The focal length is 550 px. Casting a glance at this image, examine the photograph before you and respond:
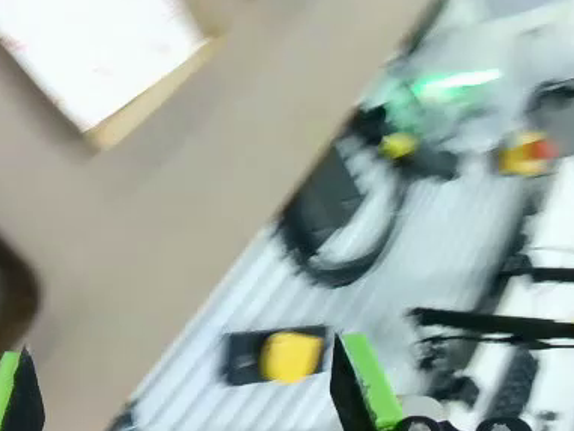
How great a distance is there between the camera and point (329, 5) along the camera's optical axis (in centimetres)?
48.7

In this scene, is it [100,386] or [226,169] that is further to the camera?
[226,169]

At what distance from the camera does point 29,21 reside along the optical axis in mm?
320

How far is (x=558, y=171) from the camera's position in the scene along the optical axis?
1024 mm

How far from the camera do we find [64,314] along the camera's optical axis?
344 millimetres

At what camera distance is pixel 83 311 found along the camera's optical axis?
1.162 feet

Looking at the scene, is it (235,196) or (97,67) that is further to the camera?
(235,196)

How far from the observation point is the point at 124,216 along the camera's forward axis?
372 mm

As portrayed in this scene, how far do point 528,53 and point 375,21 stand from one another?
1.107 feet

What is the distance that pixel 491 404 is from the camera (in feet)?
2.84

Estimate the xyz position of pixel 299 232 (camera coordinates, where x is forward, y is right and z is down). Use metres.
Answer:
(0.644, 0.015, 0.021)

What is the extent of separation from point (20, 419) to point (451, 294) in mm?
826

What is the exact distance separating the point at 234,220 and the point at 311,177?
0.772ft

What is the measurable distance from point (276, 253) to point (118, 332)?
0.28 metres

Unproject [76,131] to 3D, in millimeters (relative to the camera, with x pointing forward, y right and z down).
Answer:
(348, -143, -56)

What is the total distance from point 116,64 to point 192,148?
3.36 inches

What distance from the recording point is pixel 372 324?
29.33 inches

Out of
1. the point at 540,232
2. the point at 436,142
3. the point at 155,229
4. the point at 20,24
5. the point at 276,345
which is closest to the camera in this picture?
the point at 20,24

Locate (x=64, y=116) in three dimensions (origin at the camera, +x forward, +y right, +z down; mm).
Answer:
(342, -150, -66)

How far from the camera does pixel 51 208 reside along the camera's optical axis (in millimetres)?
338

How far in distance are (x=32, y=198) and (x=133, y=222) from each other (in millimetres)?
76

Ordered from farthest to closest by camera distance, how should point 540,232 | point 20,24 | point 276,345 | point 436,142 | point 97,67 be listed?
point 540,232 → point 436,142 → point 276,345 → point 97,67 → point 20,24

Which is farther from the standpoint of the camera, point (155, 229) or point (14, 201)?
point (155, 229)
